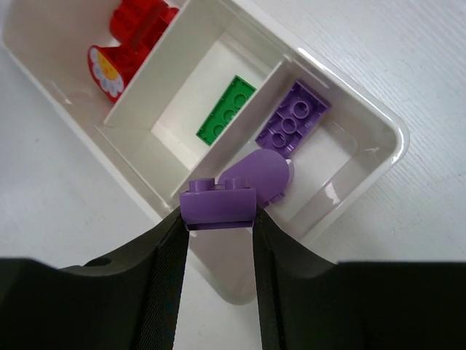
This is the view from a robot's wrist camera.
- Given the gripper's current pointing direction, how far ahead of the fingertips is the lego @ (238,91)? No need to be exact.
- 5 inches
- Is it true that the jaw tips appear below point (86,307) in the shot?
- no
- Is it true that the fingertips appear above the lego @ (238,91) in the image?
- no
